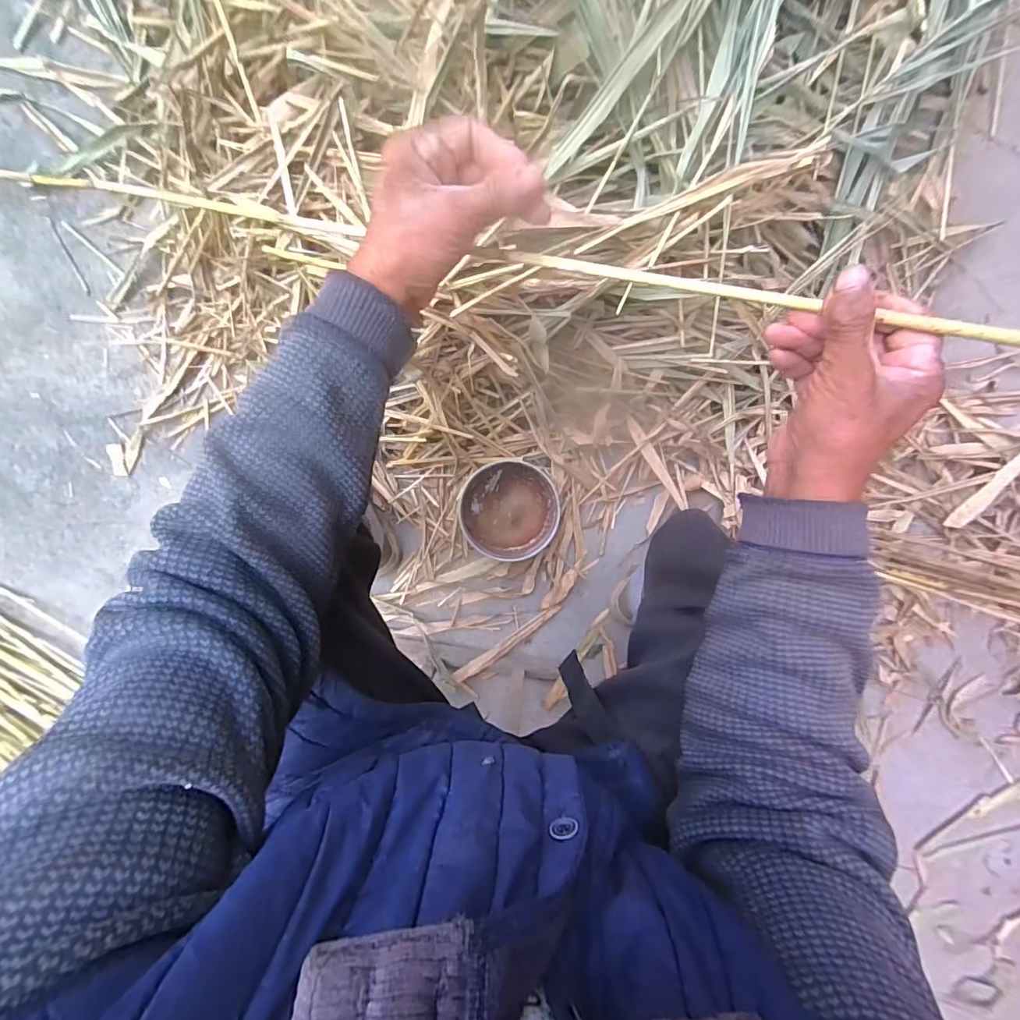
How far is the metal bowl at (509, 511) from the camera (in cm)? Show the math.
Opposite edges: (509, 459), (509, 563)
Physical size ~ 17.3 cm
Apparent size = 563 - 459 = 104 px
Focal length ~ 470 px
Depth = focal length * physical size / apparent size = 470 * 17.3 / 104 = 78.2 cm
